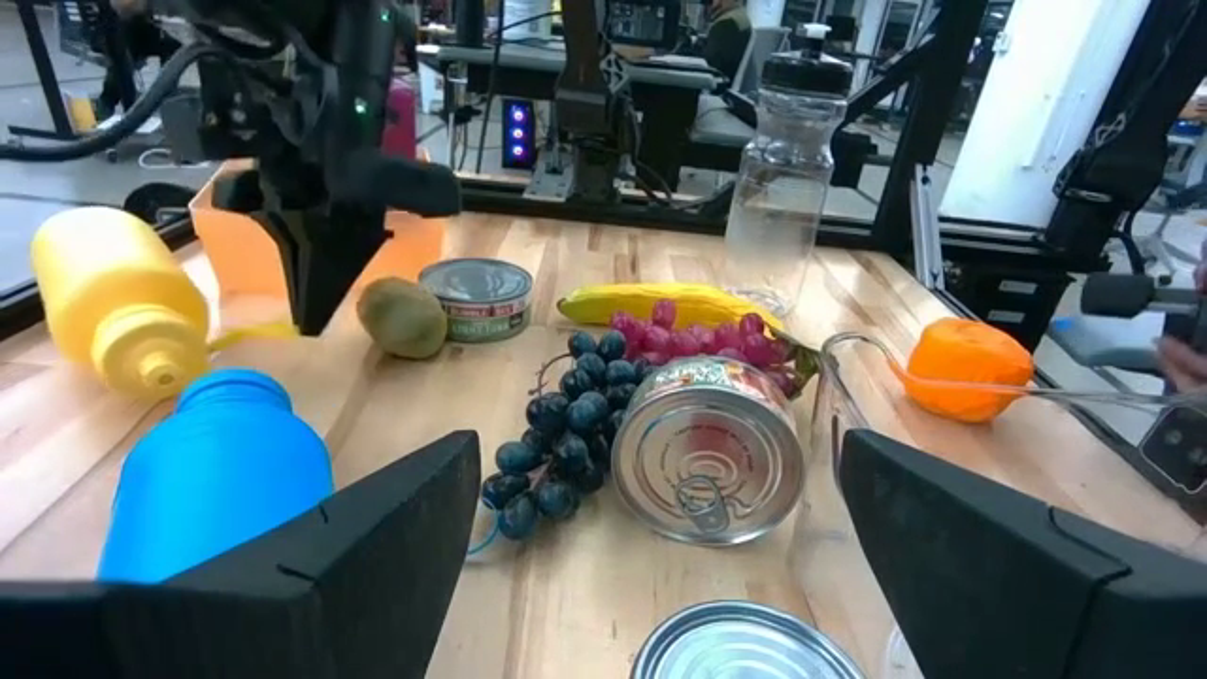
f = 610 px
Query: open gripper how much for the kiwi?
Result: 55 millimeters
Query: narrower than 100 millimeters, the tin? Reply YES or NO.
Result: YES
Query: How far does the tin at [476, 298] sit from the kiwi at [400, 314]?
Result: 56 millimeters
